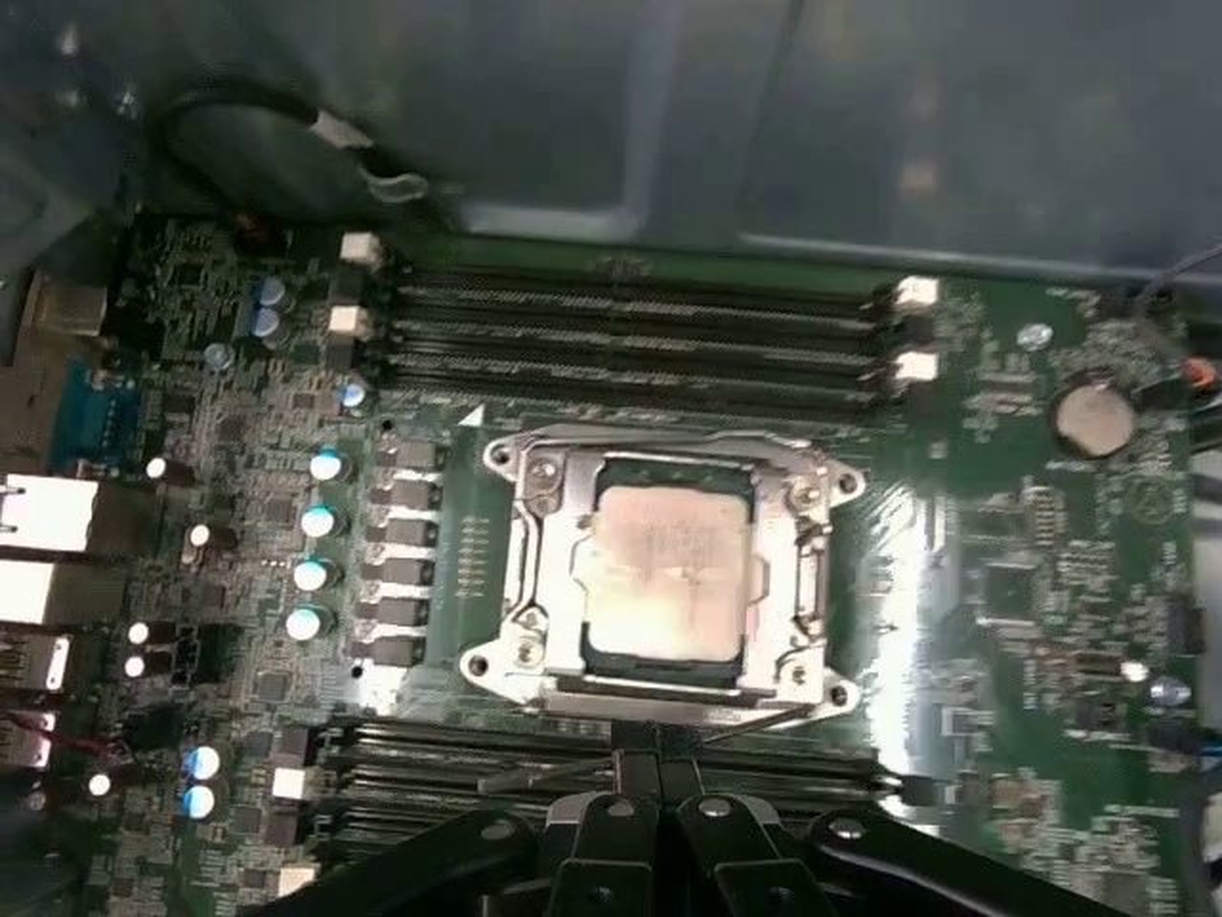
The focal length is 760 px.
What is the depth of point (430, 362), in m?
0.213
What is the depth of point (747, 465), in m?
0.206
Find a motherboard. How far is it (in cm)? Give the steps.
Location: (503, 495)
Endpoints: (129, 566), (1190, 601)
Size in the image = √((1190 - 129)² + (601 - 566)²) = 1062 px
Physical size ≈ 29.1 cm
Depth = focal length · physical size / size in the image = 760 · 29.1 / 1062 = 20.8 cm
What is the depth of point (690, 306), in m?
0.215
